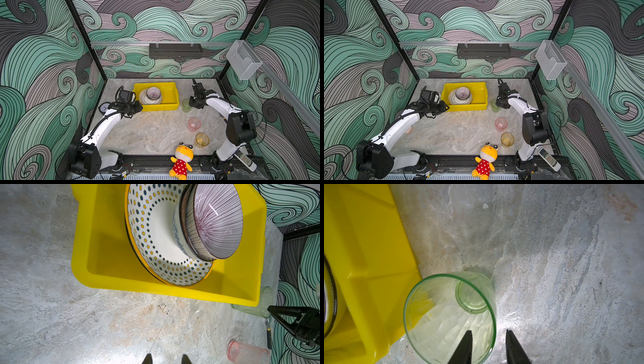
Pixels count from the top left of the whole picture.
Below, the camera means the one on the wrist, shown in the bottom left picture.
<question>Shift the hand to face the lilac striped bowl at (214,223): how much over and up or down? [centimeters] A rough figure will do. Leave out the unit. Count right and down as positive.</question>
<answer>(9, -10)</answer>
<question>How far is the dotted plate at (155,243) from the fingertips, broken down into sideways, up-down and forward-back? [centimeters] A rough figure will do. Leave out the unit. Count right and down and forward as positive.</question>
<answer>(-2, -6, 16)</answer>
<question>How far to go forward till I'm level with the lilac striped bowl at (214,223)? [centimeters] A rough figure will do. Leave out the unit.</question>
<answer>19</answer>
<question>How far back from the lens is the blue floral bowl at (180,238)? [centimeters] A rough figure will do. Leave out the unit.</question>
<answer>18</answer>
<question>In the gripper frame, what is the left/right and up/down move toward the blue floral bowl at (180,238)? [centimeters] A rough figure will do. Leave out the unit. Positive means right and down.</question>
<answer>(2, -8)</answer>
